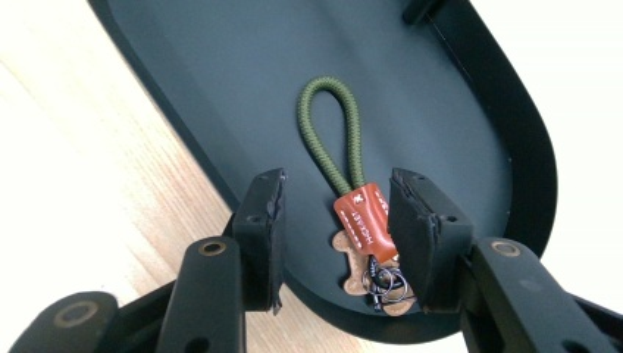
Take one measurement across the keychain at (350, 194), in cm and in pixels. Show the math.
Real size ≈ 13.4 cm
Edges: (316, 78), (385, 312)
Size in pixels = √((385 - 316)² + (312 - 78)²) = 244 px
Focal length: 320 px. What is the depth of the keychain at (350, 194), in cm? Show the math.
Depth = focal length · real size / size in pixels = 320 · 13.4 / 244 = 17.6 cm
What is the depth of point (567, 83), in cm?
19.6
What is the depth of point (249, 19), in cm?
17.8
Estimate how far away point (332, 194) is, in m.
0.178
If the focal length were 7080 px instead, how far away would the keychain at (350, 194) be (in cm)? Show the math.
Depth = focal length · real size / size in pixels = 7080 · 13.4 / 244 = 388.8 cm
